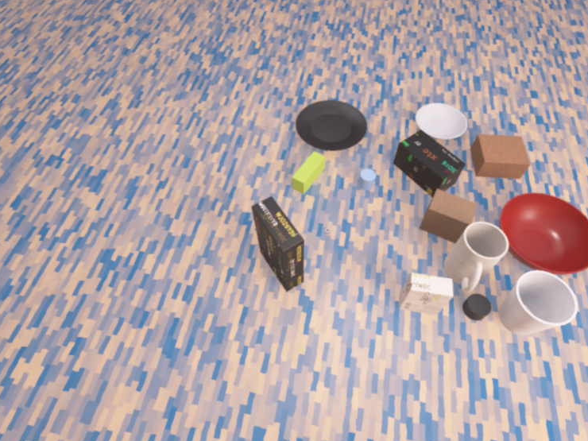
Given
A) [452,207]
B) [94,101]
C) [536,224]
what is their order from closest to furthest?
[452,207]
[536,224]
[94,101]

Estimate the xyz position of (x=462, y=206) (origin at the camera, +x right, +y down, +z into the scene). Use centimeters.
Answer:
(30.5, -2.6, 68.9)

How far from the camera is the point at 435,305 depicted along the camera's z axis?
621mm

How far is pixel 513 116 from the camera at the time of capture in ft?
2.988

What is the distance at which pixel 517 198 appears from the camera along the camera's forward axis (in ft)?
2.354

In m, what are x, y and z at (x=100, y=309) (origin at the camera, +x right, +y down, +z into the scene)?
(-0.335, 0.154, 0.674)

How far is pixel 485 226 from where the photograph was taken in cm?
63.4

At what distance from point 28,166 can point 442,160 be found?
2.892ft

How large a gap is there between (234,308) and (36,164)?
22.50 inches

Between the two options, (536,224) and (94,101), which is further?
(94,101)

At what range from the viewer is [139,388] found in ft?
1.982

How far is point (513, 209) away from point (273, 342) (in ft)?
1.693

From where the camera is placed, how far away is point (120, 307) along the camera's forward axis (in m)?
0.676

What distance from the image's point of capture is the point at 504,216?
0.721 m

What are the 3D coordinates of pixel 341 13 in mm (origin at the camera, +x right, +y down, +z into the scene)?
(145, -626, 1159)

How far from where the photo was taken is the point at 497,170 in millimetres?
792

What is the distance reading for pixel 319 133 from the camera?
887 millimetres

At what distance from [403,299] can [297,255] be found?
198mm

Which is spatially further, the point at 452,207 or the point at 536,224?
the point at 536,224

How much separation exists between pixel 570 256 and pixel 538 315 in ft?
0.470

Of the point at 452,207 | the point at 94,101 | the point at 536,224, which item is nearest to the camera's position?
the point at 452,207

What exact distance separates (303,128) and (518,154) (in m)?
0.458
